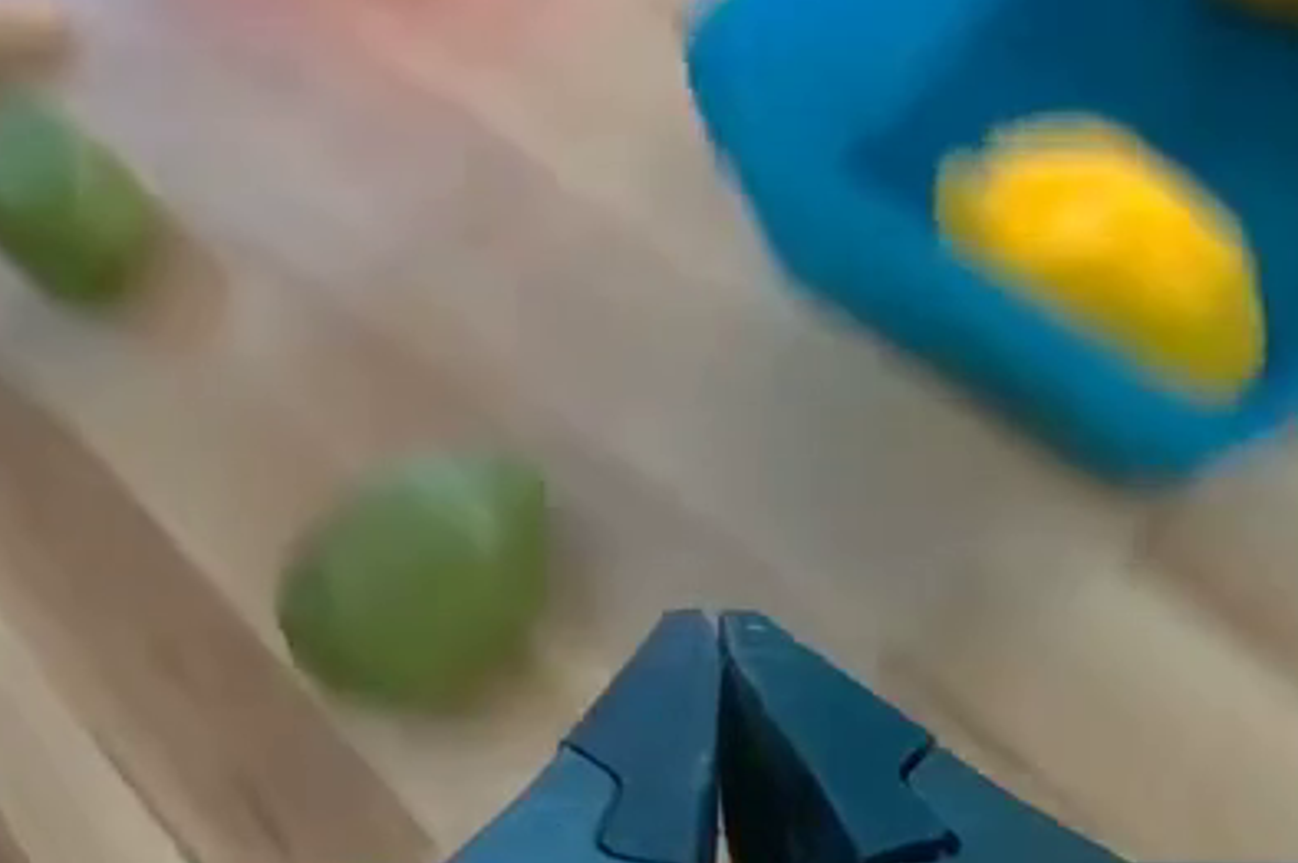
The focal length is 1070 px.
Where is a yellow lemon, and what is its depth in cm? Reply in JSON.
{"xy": [1095, 228], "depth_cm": 18.7}
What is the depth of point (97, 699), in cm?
25.3
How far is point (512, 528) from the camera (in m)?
0.213
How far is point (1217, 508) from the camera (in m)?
0.214
